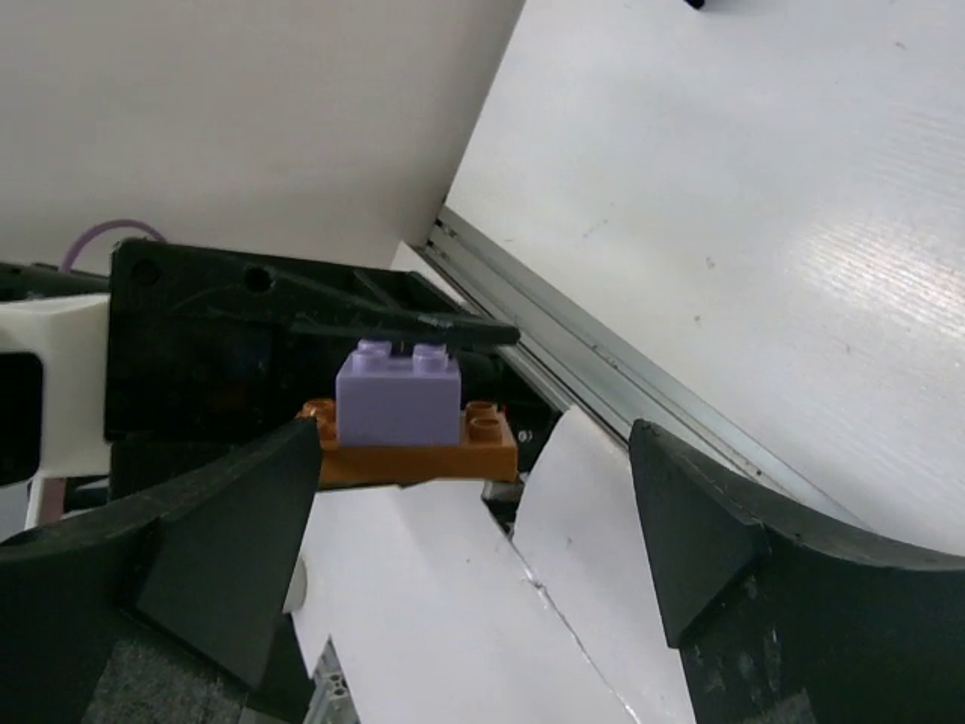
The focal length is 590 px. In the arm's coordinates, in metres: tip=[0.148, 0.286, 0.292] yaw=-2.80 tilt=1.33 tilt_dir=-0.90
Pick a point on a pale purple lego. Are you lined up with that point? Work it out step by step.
Pale purple lego: pixel (397, 400)
Where the gripper would land, going straight down: (911, 486)
Gap right in the picture ≈ -0.017 m
Gap up in the picture ≈ 0.010 m
Picture right, in the arm's axes = (cos(yaw), sin(yaw)) = (cos(-2.80), sin(-2.80)) = (-0.942, -0.335)
Picture up, in the arm's axes = (-sin(yaw), cos(yaw)) = (0.335, -0.942)
Move = gap right × picture right + gap up × picture up = -0.017 × (-0.942, -0.335) + 0.010 × (0.335, -0.942) = (0.019, -0.004) m
Goal = tip + move = (0.148, 0.286) + (0.019, -0.004) = (0.167, 0.282) m
Length of the move = √(0.019² + (-0.004)²) = 0.019 m
Lined up (within 0.02 m)? 0.019 < 0.02, so yes
